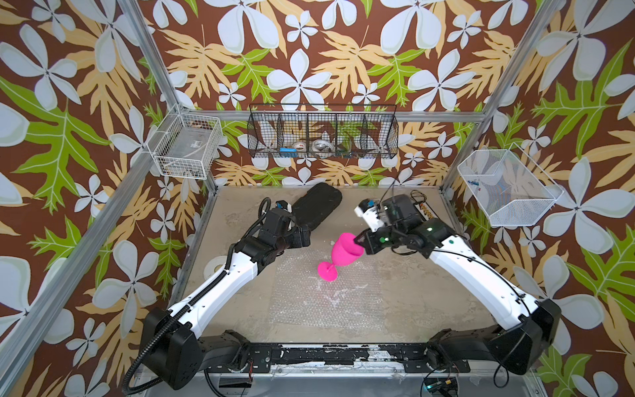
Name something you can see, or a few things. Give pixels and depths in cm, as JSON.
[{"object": "black base mounting rail", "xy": [412, 358], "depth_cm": 75.8}, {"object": "black wire basket", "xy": [325, 131], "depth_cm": 101.4}, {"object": "black hard plastic case", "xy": [320, 198], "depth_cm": 110.3}]
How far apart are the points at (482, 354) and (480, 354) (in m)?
0.009
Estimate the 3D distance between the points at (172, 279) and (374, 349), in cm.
77.9
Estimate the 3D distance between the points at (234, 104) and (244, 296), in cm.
73.0
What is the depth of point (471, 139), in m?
1.035
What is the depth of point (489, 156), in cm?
96.0
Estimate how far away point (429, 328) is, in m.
0.820
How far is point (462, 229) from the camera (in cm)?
113.8
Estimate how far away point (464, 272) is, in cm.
47.3
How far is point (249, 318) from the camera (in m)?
0.838
